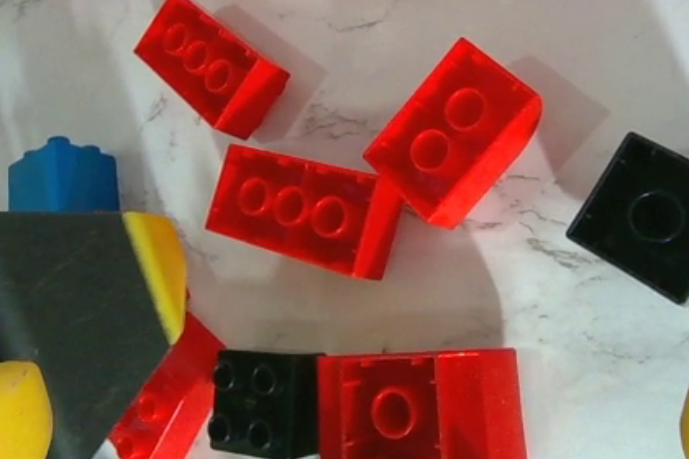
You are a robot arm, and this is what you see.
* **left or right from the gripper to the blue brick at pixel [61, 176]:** left
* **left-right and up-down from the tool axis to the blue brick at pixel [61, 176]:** left by 12.5 cm; down by 4.6 cm
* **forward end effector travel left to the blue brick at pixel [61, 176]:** 16.3 cm
